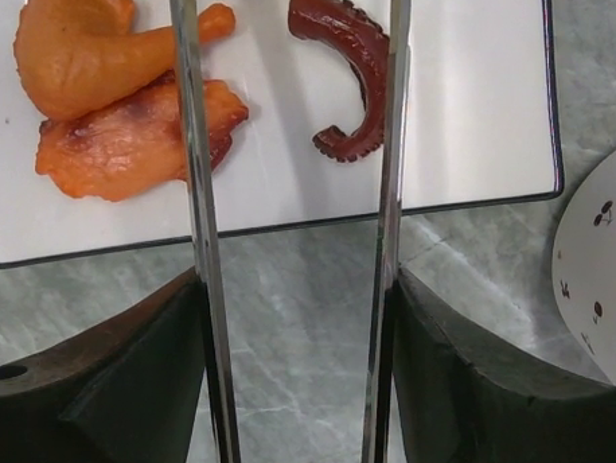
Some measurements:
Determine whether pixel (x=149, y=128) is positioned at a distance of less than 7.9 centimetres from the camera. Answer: no
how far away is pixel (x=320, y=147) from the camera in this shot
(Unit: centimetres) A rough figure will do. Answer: 19
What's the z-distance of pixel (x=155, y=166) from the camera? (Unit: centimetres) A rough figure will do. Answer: 19
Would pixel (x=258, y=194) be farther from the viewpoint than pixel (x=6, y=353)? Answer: no
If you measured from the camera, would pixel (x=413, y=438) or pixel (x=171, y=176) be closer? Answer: pixel (x=413, y=438)
